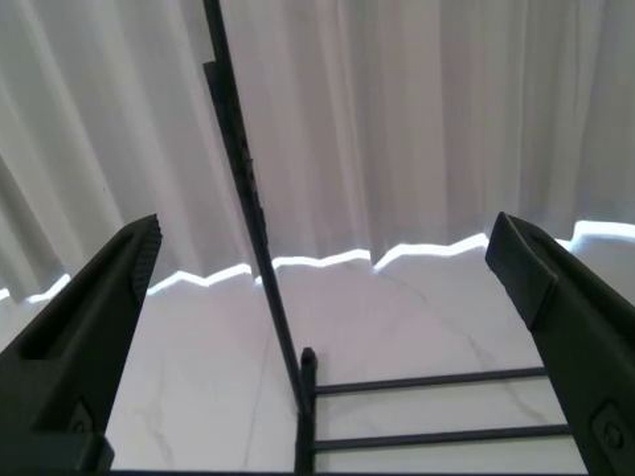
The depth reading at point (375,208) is 131cm.
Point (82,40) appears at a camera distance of 108cm.
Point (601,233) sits 136cm from the camera.
